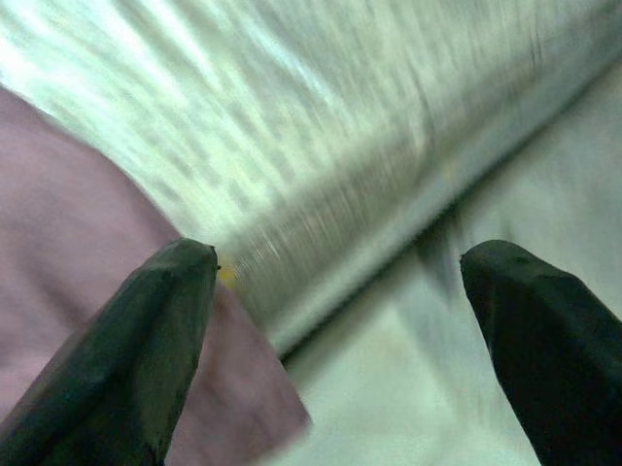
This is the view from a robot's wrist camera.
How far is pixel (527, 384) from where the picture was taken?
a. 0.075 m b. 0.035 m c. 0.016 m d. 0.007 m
a.
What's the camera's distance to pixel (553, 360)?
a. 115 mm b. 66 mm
b.
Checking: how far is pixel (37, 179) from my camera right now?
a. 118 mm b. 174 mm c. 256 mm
b.
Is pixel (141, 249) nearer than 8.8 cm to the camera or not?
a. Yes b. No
b.
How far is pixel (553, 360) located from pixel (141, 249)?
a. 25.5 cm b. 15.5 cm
b.
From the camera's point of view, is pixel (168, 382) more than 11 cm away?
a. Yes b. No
b.
